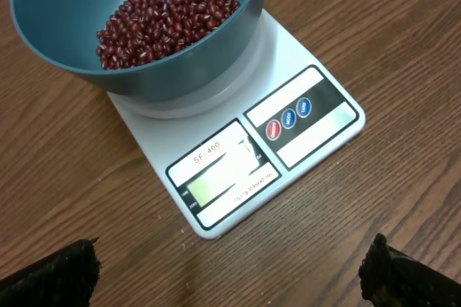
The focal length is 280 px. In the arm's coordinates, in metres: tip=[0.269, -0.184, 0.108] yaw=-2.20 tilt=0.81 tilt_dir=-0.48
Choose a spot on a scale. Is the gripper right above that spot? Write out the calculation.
Scale: at (231, 140)
Where the gripper would land: (259, 257)
Error right in the image ≈ -0.017 m
Error up in the image ≈ 0.081 m
Image right, in the arm's axes = (cos(yaw), sin(yaw)) = (cos(-2.20), sin(-2.20)) = (-0.589, -0.808)
Image up, in the arm's axes = (-sin(yaw), cos(yaw)) = (0.808, -0.589)
Move = error right × image right + error up × image up = -0.017 × (-0.589, -0.808) + 0.081 × (0.808, -0.589) = (0.075, -0.034) m
New position = tip + move = (0.269, -0.184) + (0.075, -0.034) = (0.344, -0.218) m
Length of the move = √(0.075² + (-0.034)²) = 0.082 m
Lined up (within 0.02 m)? 0.082 ≥ 0.02, so no
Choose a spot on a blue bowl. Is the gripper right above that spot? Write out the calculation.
Blue bowl: at (57, 24)
Where the gripper would land: (259, 257)
Error right in the image ≈ -0.133 m
Error up in the image ≈ 0.154 m
Image right, in the arm's axes = (cos(yaw), sin(yaw)) = (cos(-2.20), sin(-2.20)) = (-0.589, -0.808)
Image up, in the arm's axes = (-sin(yaw), cos(yaw)) = (0.808, -0.589)
Move = error right × image right + error up × image up = -0.133 × (-0.589, -0.808) + 0.154 × (0.808, -0.589) = (0.203, 0.017) m
New position = tip + move = (0.269, -0.184) + (0.203, 0.017) = (0.472, -0.167) m
Length of the move = √(0.203² + 0.017²) = 0.204 m
Lined up (within 0.02 m)? 0.204 ≥ 0.02, so no
